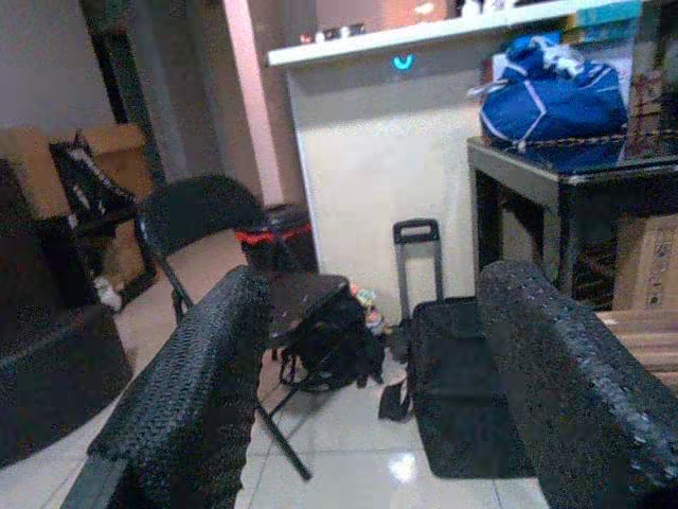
Estimate depth: the surface at (x=518, y=401). Answer in m.
Answer:
0.084 metres
What's the camera depth reading for the surface at (x=423, y=453)? Answer in m.
Answer:
1.024 metres
which of the surface at (x=531, y=431) and the surface at (x=341, y=288) does the camera see from farther away
Answer:
the surface at (x=341, y=288)
I'm trying to tell which is farther from the camera, the surface at (x=186, y=330) or the surface at (x=388, y=319).
Answer:
the surface at (x=388, y=319)
the depth at the surface at (x=558, y=490)? Answer in m.
Answer:
0.071 metres
